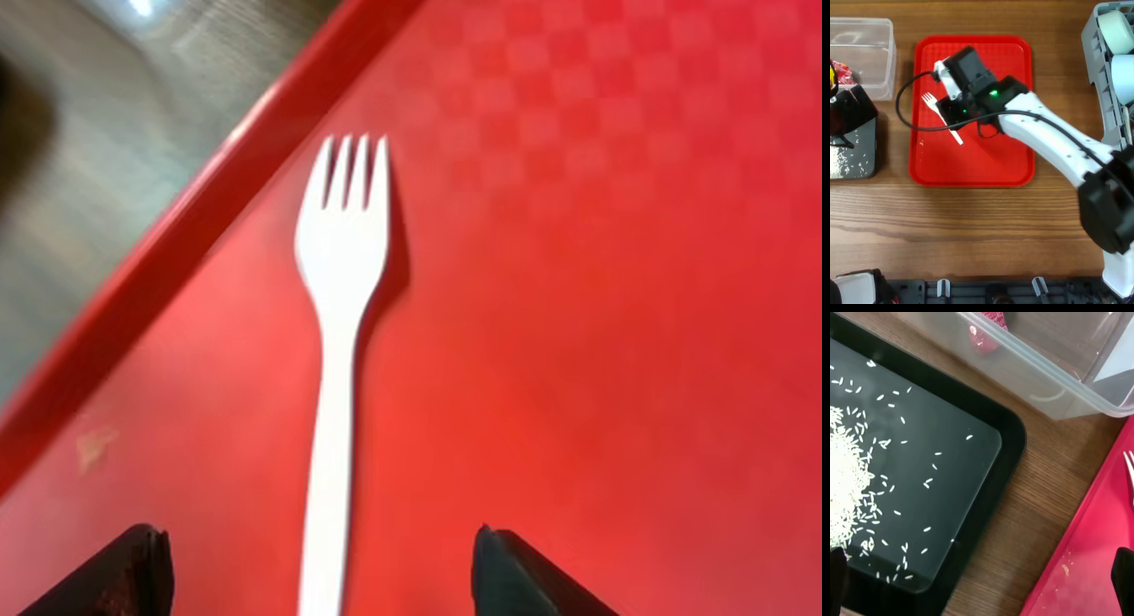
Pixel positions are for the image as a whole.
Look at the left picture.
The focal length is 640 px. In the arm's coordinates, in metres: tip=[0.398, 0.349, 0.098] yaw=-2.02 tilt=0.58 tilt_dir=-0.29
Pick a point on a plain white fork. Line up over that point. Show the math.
Plain white fork: pixel (339, 366)
Going straight down, the gripper lands at: (356, 487)
Gap right in the picture ≈ -0.005 m
Gap up in the picture ≈ 0.036 m
Picture right, in the arm's axes = (cos(yaw), sin(yaw)) = (cos(-2.02), sin(-2.02)) = (-0.434, -0.901)
Picture up, in the arm's axes = (-sin(yaw), cos(yaw)) = (0.901, -0.434)
Move = gap right × picture right + gap up × picture up = -0.005 × (-0.434, -0.901) + 0.036 × (0.901, -0.434) = (0.035, -0.011) m
Target = tip + move = (0.398, 0.349) + (0.035, -0.011) = (0.433, 0.338) m
Length of the move = √(0.035² + (-0.011)²) = 0.037 m
Lined up before moving (within 0.02 m)? 0.037 ≥ 0.02, so no
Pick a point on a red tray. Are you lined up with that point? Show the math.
Red tray: pixel (642, 206)
Going straight down, the gripper lands at: (356, 487)
Gap right in the picture ≈ 0.089 m
Gap up in the picture ≈ 0.086 m
Picture right, in the arm's axes = (cos(yaw), sin(yaw)) = (cos(-2.02), sin(-2.02)) = (-0.434, -0.901)
Picture up, in the arm's axes = (-sin(yaw), cos(yaw)) = (0.901, -0.434)
Move = gap right × picture right + gap up × picture up = 0.089 × (-0.434, -0.901) + 0.086 × (0.901, -0.434) = (0.039, -0.118) m
Target = tip + move = (0.398, 0.349) + (0.039, -0.118) = (0.437, 0.231) m
Length of the move = √(0.039² + (-0.118)²) = 0.124 m
Lined up (within 0.02 m)? 0.124 ≥ 0.02, so no
